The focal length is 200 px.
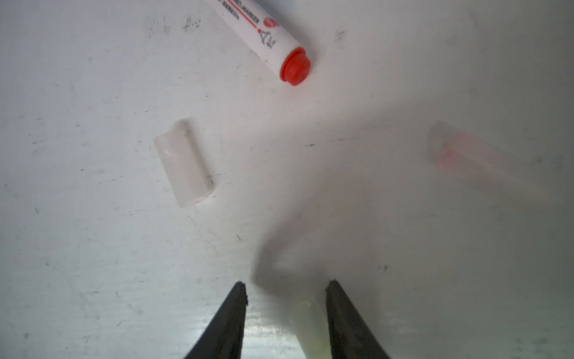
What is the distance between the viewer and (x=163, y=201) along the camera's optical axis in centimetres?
11.4

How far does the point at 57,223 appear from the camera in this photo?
129 mm

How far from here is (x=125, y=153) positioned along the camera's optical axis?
120mm

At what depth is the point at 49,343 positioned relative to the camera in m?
0.129

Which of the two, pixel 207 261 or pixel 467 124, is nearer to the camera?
pixel 467 124

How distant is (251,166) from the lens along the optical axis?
105 millimetres

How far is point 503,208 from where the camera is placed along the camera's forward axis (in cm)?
8.3

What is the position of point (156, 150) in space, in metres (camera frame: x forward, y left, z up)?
(0.115, 0.074, 0.014)

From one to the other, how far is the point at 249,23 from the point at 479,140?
0.369ft

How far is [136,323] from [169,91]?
0.416 ft

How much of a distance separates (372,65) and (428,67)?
0.078 feet

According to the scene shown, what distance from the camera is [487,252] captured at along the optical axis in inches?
3.32

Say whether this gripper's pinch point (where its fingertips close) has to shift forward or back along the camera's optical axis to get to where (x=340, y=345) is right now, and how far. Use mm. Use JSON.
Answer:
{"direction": "back", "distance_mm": 19}

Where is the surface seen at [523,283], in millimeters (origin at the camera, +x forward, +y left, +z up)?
(82, -97, -41)

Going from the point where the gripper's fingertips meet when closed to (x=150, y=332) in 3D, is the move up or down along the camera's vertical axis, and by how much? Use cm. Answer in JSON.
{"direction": "down", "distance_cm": 3.3}

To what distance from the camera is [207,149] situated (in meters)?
0.109

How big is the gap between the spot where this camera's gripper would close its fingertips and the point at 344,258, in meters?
0.032

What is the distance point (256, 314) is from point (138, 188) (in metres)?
0.094

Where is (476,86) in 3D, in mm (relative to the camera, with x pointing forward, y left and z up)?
(87, -82, 36)

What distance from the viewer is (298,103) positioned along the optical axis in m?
0.101

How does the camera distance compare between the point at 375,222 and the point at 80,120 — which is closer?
the point at 375,222

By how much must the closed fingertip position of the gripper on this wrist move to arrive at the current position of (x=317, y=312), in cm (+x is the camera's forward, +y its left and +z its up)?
(0.4, -1.6, -1.2)

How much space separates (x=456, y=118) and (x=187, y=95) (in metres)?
0.133

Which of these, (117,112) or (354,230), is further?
(117,112)

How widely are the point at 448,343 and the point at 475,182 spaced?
6.6 cm
